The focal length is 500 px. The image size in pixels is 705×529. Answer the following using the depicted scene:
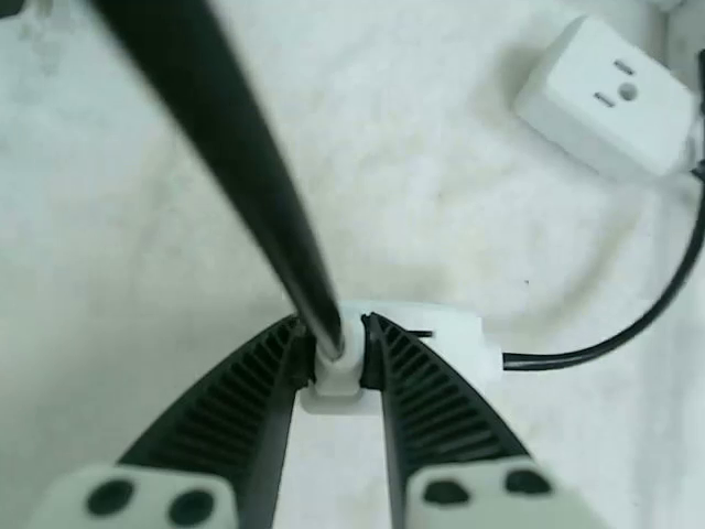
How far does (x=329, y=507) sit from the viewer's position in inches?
5.83

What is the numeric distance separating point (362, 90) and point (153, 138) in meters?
0.068

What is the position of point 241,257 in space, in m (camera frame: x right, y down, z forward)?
(-0.037, -0.002, 0.153)

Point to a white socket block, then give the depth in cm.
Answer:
(445, 330), 14.3 cm

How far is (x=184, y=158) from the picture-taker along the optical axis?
154 millimetres

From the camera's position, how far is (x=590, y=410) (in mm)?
159

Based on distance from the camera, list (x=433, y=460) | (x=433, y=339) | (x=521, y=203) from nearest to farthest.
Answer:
(x=433, y=460) → (x=433, y=339) → (x=521, y=203)

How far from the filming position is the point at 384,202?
6.27 inches

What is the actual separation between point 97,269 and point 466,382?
0.370 ft

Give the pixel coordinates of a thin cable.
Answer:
(617, 336)

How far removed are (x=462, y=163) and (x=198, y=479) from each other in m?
0.124

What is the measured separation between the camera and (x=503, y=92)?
167 mm

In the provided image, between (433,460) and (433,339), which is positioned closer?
(433,460)

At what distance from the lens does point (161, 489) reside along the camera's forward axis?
73mm

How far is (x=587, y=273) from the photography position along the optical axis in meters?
0.163

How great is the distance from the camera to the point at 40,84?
15.2cm

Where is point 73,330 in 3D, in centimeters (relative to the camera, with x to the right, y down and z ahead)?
(-8.5, 1.9, 14.6)

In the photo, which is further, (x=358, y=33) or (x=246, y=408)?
(x=358, y=33)

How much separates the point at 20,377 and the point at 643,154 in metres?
0.193
